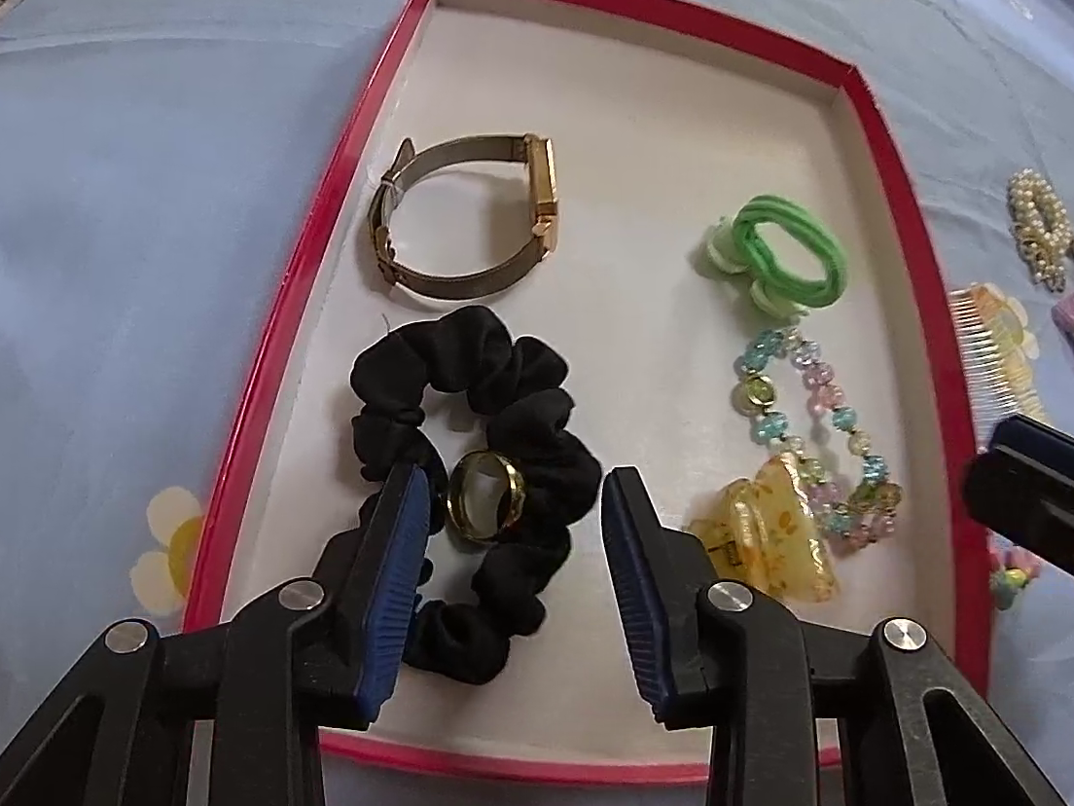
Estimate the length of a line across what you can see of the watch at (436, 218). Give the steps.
True size: about 5.8 cm
Opposite edges: (367, 222), (557, 213)
Size in the image = sqrt((557 - 367)^2 + (222 - 213)^2) = 190 px
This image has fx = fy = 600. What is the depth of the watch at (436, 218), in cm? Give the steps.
Depth = focal length * true size / size in the image = 600 * 5.8 / 190 = 18.3 cm
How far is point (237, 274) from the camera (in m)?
0.172
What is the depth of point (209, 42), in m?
0.222
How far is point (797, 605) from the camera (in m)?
0.147
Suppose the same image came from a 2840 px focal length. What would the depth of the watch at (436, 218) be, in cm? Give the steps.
Depth = focal length * true size / size in the image = 2840 * 5.8 / 190 = 86.7 cm
